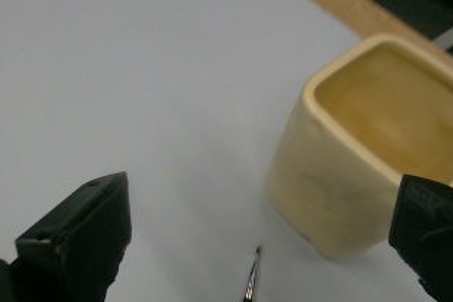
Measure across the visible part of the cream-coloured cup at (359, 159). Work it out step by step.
Physical size ≈ 12.7 cm
Edges: (293, 226), (449, 71)
Apparent size = √((449 − 293)² + (226 − 71)²) = 220 px
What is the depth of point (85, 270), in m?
0.07
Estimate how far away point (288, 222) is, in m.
0.23
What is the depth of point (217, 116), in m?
0.27
